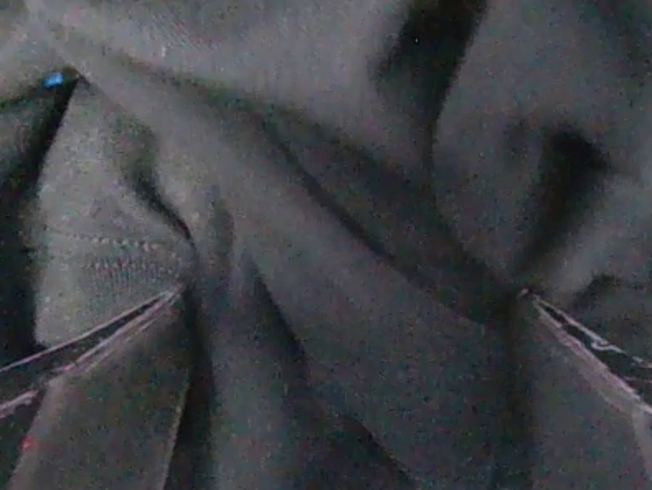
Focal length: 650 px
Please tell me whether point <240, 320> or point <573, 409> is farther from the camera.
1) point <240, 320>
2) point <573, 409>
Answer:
1) point <240, 320>
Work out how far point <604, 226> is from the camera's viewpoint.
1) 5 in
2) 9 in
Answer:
1) 5 in
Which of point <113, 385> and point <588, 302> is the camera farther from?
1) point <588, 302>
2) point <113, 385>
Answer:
1) point <588, 302>
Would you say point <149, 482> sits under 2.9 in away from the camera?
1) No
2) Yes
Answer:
1) No
